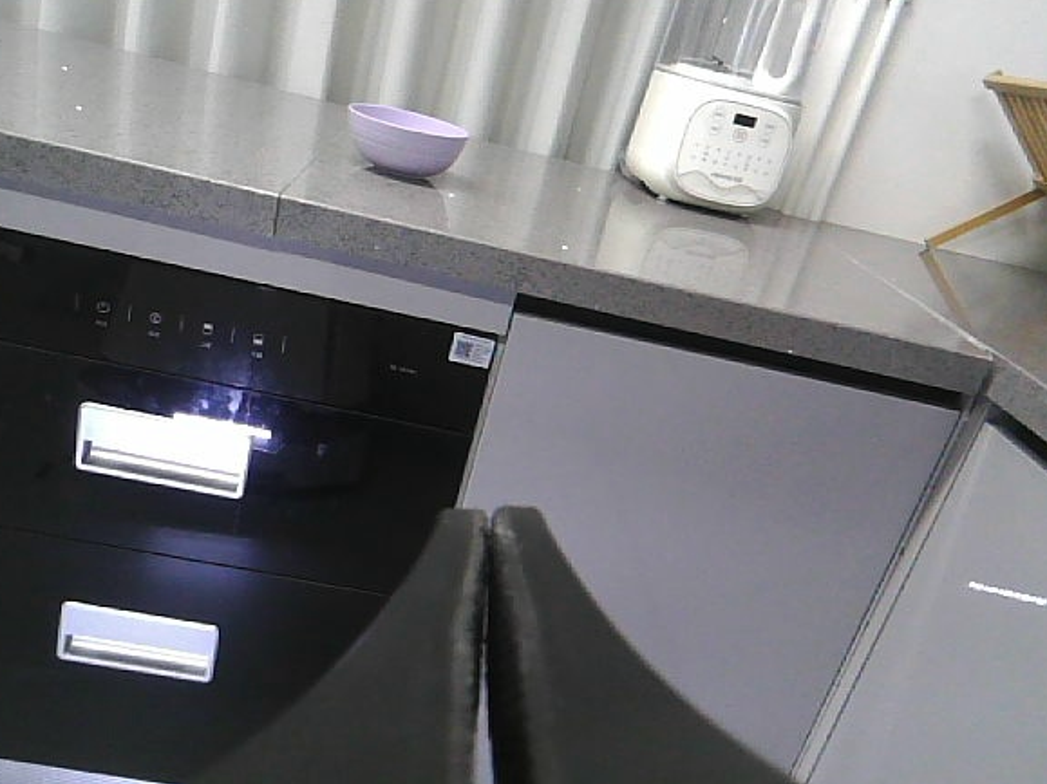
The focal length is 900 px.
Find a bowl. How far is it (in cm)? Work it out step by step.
Pixel: (407, 143)
Edges: (349, 128), (456, 155)
Span in the image = √((456 - 349)² + (155 - 128)²) = 110 px
Actual span ≈ 11.8 cm
Depth = focal length · actual span / span in the image = 900 · 11.8 / 110 = 96.5 cm
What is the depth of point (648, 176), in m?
1.293
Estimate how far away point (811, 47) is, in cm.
122.2
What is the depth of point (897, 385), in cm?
90.7
